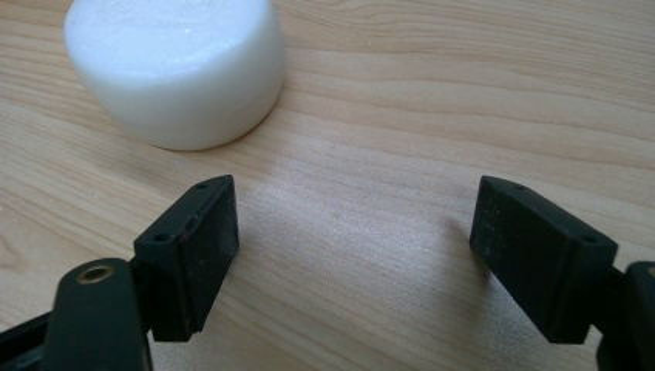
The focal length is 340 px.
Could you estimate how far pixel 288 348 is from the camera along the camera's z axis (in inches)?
3.59

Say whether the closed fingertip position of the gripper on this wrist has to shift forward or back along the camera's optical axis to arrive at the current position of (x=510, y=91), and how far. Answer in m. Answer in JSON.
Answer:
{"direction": "forward", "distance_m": 0.022}

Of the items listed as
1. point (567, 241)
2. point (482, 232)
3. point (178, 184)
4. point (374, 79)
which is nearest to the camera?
point (567, 241)

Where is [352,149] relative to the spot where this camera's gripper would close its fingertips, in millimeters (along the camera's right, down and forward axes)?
(1, -19, 9)

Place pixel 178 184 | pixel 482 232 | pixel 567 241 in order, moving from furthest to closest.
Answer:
pixel 178 184 > pixel 482 232 > pixel 567 241

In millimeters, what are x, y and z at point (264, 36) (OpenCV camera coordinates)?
(-19, -45, 102)

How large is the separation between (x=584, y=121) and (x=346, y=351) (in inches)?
4.79

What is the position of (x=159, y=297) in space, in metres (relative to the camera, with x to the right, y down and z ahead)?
(-0.031, 0.021, 0.063)

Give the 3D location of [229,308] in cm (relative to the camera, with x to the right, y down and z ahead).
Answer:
(-2.8, 3.5, 9.6)

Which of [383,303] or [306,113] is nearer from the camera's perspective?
[383,303]

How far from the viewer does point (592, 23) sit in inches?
6.04

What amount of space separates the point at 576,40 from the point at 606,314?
138 mm

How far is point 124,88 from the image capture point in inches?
3.65

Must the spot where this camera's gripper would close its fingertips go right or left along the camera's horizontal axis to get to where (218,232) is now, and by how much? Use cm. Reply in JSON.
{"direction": "left", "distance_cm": 3.4}

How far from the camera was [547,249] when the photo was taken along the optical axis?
0.07 metres

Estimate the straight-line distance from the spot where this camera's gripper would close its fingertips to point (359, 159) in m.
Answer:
0.02

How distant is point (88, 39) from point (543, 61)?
0.17m

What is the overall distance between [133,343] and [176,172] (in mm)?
80

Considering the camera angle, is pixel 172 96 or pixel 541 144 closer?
pixel 172 96

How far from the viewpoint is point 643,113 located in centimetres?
12.9

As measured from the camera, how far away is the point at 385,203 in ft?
0.36

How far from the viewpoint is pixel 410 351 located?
91 millimetres

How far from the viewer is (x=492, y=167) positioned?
0.12 metres

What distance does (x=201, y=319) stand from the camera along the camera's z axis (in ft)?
0.22

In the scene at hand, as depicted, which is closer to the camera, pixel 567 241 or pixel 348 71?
pixel 567 241

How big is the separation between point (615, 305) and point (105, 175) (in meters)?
0.14

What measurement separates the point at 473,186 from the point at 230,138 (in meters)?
0.09
